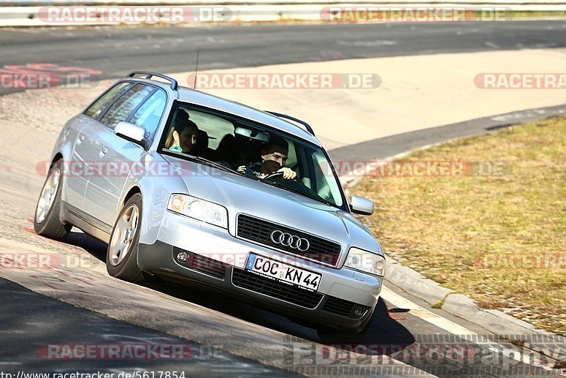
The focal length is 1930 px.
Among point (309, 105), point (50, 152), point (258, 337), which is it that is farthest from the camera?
point (309, 105)

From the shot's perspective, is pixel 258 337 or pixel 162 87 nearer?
pixel 258 337

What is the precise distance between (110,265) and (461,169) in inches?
749

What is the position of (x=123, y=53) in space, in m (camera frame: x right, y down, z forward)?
(-3.96, -3.36, 48.06)

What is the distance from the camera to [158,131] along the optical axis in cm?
1611

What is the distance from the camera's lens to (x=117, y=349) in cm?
1105

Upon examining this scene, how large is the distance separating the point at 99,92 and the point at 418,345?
23.6 metres

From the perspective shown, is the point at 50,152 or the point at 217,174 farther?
the point at 50,152

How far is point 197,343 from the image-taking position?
467 inches

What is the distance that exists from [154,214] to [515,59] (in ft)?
149

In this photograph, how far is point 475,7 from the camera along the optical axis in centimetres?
7969

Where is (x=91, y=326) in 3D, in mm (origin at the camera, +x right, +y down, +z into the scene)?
(-1159, 831, 11695)

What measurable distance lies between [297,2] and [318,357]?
56506 mm

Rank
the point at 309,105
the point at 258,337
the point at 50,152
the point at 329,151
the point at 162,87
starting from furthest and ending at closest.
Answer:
1. the point at 309,105
2. the point at 329,151
3. the point at 50,152
4. the point at 162,87
5. the point at 258,337

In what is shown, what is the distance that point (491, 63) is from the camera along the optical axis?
56.7 metres

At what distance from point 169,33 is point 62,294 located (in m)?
44.1

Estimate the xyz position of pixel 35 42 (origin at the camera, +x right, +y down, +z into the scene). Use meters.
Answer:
(-6.16, -3.63, 48.05)

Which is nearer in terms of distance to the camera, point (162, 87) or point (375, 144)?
point (162, 87)

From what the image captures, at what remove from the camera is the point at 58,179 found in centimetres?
1834

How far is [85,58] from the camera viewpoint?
45.4 m

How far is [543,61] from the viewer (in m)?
58.7

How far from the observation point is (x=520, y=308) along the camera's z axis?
18847mm

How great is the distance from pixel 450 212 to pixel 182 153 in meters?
11.7
